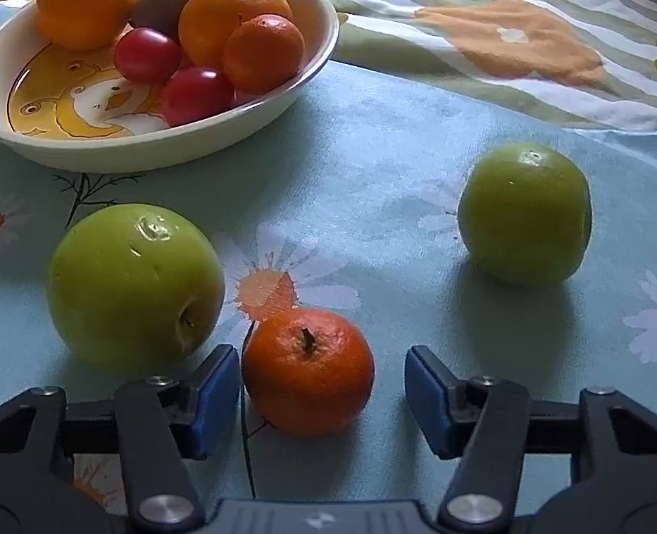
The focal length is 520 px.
Is distance camera to the spot at 318,486 smaller than 0.22 m? Answer: Yes
Based on this photo, what's the distance between the spot at 62,56 and the spot at 120,220? Answer: Approx. 0.193 m
is the spot at 586,60 further away than 1 m from cam Answer: No
Which is at less depth: the spot at 506,94 or the spot at 139,98? Answer: The spot at 139,98
Has the spot at 62,56 got more than 0.15 m of space between it and the camera? Answer: Yes
What's the distance from my viewpoint to the spot at 120,220? Answer: Approx. 0.143 m
